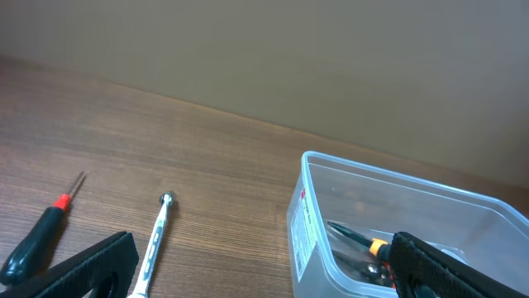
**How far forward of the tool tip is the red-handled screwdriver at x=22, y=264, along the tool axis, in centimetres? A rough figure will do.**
It's 8 centimetres.

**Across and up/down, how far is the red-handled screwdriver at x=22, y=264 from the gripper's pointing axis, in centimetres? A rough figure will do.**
Go 19 centimetres left and 10 centimetres down.

